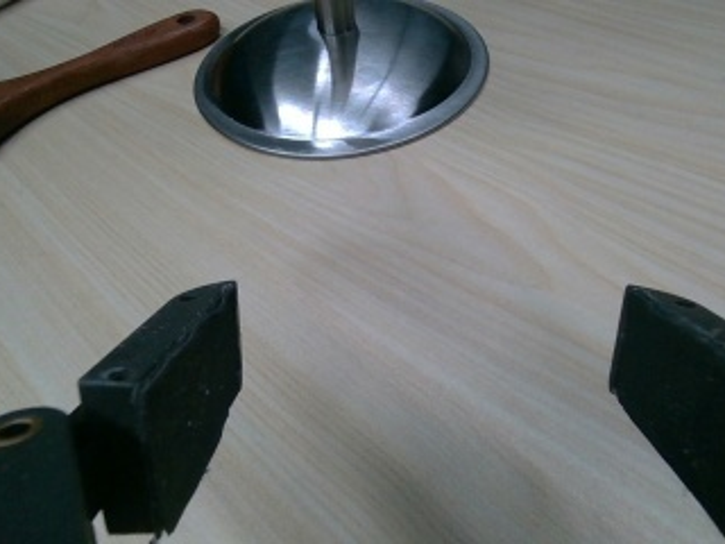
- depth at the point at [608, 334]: 14.9 centimetres
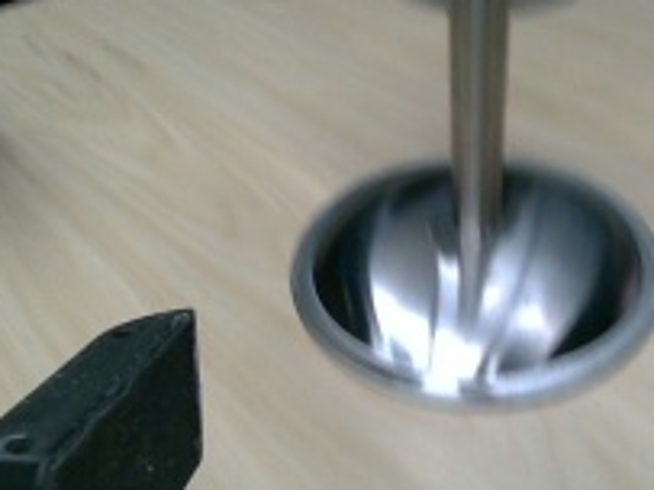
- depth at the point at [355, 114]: 38.0 centimetres
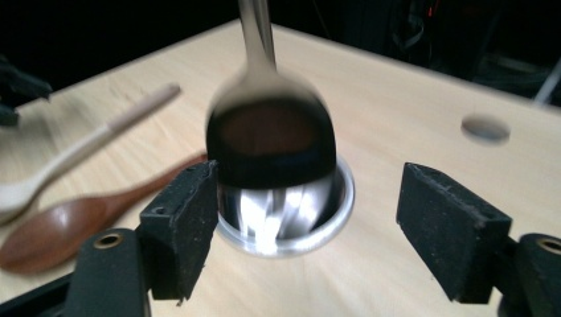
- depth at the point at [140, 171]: 33.6 centimetres
